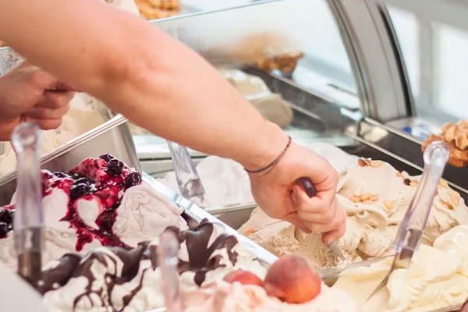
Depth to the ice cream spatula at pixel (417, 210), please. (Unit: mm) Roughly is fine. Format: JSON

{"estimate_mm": 1137}

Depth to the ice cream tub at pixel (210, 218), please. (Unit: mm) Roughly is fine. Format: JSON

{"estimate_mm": 1385}

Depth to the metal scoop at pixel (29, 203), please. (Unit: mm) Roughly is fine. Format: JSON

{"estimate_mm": 1005}

